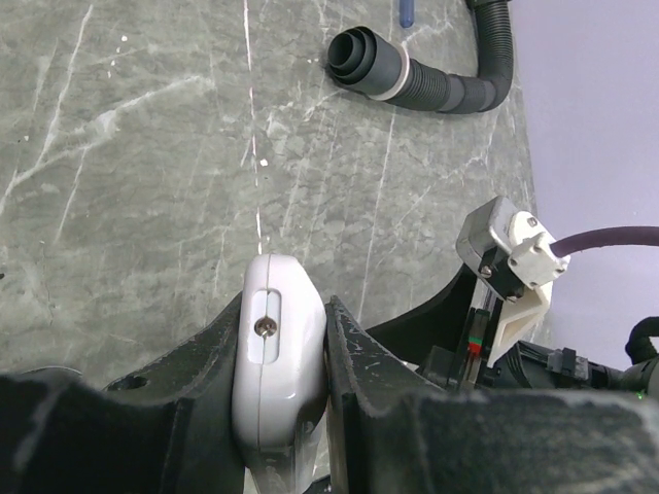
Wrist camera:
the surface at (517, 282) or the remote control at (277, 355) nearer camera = The remote control at (277, 355)
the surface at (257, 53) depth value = 0.365 meters
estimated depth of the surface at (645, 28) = 0.710 meters
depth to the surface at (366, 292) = 0.425 meters
